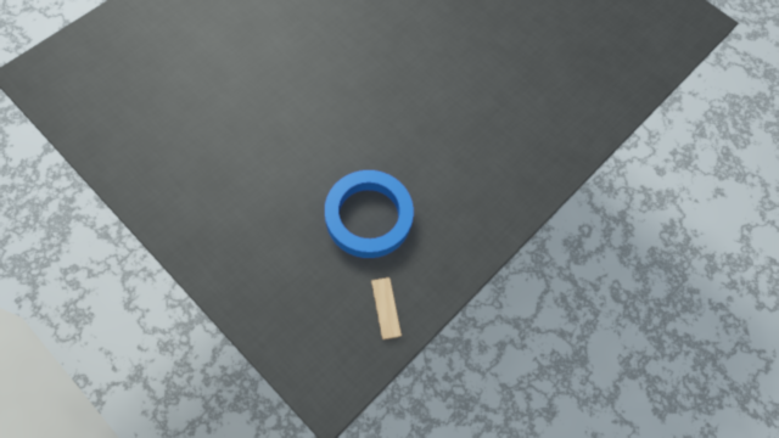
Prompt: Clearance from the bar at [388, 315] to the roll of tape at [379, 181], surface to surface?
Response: 30 mm

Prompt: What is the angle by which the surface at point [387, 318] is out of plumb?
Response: 90°

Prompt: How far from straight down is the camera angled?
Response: 22°

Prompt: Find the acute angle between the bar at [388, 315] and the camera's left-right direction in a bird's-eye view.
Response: 79°

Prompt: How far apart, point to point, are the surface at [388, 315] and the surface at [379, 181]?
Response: 168 mm

